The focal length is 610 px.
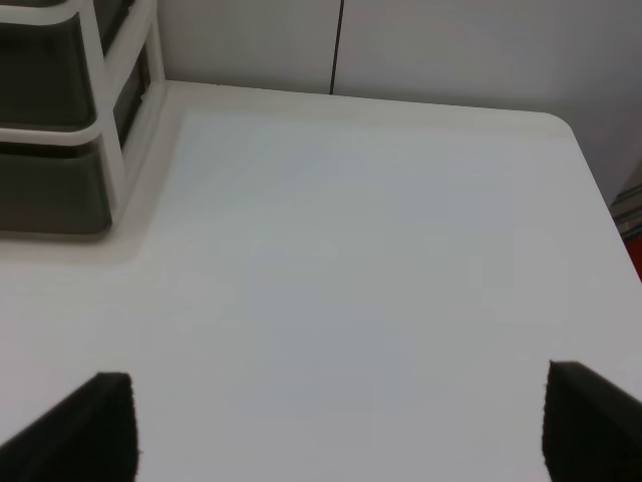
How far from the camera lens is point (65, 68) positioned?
0.416 meters

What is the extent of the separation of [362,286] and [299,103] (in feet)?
0.869

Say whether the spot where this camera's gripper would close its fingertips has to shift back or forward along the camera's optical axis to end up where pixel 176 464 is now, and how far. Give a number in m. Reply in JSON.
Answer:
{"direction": "forward", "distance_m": 0.290}

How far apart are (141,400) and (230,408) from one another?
0.205ft

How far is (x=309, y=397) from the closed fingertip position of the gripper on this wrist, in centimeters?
34.4

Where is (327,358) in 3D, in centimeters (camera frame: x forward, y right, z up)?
(47.6, 0.3, -9.1)

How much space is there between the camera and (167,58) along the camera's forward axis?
2.392 ft

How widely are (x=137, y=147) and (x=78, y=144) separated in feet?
0.451

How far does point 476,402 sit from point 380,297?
0.115m

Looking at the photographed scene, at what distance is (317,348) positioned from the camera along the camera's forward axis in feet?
1.579

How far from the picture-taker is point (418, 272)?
1.796ft

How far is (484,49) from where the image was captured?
0.726 m

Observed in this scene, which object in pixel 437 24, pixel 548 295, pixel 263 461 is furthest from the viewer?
pixel 437 24

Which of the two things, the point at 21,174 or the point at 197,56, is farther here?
the point at 197,56

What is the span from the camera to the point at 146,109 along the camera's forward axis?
2.094 feet

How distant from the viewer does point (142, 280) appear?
50.6 centimetres

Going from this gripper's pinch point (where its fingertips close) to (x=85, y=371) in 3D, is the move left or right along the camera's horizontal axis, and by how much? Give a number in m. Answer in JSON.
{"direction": "left", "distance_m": 0.174}

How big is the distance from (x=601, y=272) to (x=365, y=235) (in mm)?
222

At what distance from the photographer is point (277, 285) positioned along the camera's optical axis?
0.518 metres

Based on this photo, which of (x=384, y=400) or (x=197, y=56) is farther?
(x=197, y=56)

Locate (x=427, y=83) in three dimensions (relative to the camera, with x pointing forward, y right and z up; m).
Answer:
(0.758, 0.129, 0.195)

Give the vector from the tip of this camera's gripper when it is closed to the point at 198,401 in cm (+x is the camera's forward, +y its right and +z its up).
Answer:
(32.1, -9.2, -8.4)

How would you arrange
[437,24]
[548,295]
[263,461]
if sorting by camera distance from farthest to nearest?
[437,24] → [548,295] → [263,461]

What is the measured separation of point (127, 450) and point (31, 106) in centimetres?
38.5

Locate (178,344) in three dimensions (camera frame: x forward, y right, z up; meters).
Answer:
(0.470, -0.111, -0.079)

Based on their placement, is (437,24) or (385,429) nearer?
(385,429)

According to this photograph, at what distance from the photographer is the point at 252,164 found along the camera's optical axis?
2.028 ft
